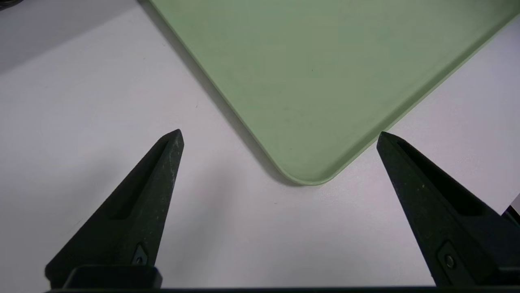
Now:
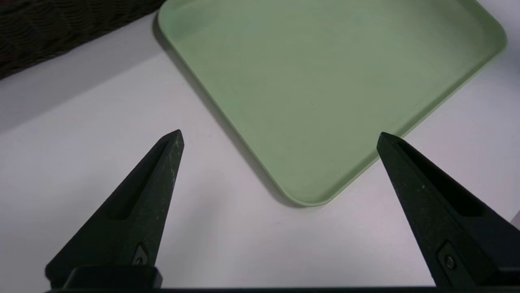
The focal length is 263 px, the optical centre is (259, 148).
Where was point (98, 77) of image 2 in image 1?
[64, 39]
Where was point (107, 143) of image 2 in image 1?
[80, 117]
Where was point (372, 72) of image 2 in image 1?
[378, 36]
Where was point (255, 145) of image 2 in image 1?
[249, 118]
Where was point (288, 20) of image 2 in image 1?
out of view
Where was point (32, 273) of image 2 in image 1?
[0, 265]
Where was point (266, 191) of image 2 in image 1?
[262, 169]
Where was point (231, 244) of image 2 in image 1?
[225, 227]
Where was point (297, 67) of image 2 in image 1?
[296, 30]
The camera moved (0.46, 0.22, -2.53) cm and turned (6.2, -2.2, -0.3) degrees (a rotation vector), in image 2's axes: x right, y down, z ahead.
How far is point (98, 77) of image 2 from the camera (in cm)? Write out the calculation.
Match in image 1: (64, 39)
Lens distortion: small
Without the rotation = (64, 39) rotated by (-6.2, 2.2, 0.3) degrees = (86, 72)
Disparity in x = 86 - 98 = -12 px
Pixels from centre = 86 - 259 = -173 px
Depth = (focal length · move right - pixels from centre · move ahead) / disparity = (263 · 0.46 - (-173) · (-2.53)) / (-12) = (120.98 - 437.69) / (-12) = -316.71 / (-12) = 26.4 cm
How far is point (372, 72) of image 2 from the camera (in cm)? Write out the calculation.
Match in image 1: (378, 36)
Lens distortion: small
Without the rotation = (378, 36) rotated by (-6.2, 2.2, 0.3) degrees = (386, 67)
Disparity in x = 386 - 372 = 14 px
Pixels from centre = 386 - 259 = 127 px
Depth = (focal length · move right - pixels from centre · move ahead) / disparity = (263 · 0.46 - 127 · (-2.53)) / 14 = (120.98 - (-321.31)) / 14 = 442.29 / 14 = 31.6 cm
